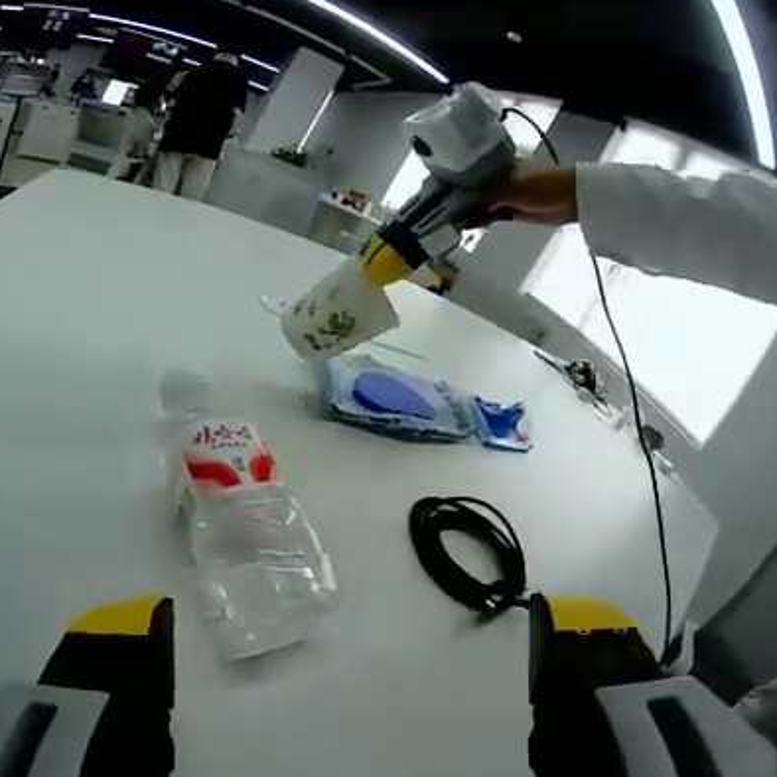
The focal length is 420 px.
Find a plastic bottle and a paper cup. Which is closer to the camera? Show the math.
Plastic bottle: at (267, 578), depth ≈ 17.4 cm
Paper cup: at (346, 312), depth ≈ 32.7 cm
Comparison: 17.4 < 32.7
Closer: plastic bottle
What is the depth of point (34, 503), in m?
0.17
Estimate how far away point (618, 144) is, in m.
2.15
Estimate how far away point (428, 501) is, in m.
0.34
